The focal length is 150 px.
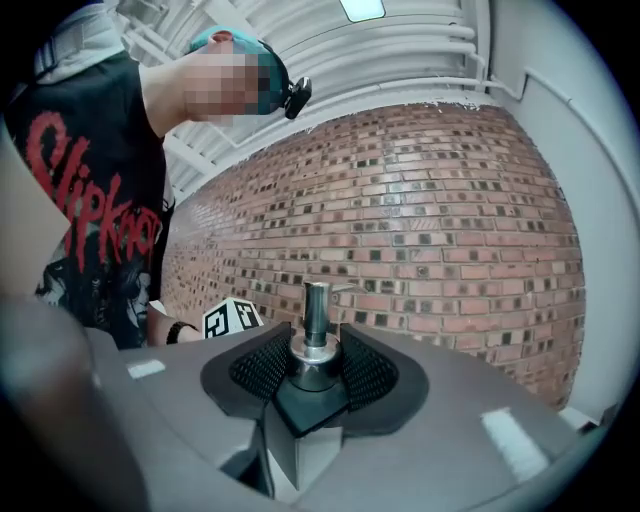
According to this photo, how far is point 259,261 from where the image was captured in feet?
2.74

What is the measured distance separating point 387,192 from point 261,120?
1.73 meters

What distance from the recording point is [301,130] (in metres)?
1.07

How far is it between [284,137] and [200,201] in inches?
56.86

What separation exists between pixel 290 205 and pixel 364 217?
438mm

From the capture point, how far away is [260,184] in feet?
3.49

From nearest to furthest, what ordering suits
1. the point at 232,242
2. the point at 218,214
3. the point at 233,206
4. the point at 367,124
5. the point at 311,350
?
the point at 311,350 < the point at 367,124 < the point at 232,242 < the point at 233,206 < the point at 218,214

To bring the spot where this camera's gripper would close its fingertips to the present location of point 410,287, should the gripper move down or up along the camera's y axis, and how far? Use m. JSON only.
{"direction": "down", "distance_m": 0.080}

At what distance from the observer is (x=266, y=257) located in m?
0.82

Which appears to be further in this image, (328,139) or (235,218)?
(235,218)

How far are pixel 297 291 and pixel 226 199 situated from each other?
3.913 feet

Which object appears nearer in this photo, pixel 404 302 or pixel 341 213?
pixel 404 302

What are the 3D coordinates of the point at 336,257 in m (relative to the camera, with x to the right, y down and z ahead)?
(0.076, 0.031, 0.640)

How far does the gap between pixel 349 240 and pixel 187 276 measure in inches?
65.86

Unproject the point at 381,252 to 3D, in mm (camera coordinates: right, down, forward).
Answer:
(245, 9, 563)

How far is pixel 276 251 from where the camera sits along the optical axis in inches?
31.42

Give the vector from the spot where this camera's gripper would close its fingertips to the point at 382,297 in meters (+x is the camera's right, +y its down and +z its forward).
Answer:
(0.241, 0.121, 0.411)

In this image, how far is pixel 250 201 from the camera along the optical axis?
1.05 m

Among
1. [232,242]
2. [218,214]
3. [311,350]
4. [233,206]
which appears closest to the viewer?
[311,350]

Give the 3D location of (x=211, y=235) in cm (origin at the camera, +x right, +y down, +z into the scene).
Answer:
(-98.7, -13.6, 121.7)

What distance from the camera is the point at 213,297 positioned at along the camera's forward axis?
37.90 inches

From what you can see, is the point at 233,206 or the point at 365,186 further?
the point at 233,206

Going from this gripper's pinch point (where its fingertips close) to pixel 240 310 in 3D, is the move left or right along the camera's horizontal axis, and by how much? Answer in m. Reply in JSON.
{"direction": "left", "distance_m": 0.116}

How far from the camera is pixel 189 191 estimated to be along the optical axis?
7.397 feet

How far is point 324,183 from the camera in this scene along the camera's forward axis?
786mm

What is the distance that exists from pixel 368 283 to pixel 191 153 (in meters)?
2.91

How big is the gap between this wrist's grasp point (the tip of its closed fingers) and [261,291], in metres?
0.75
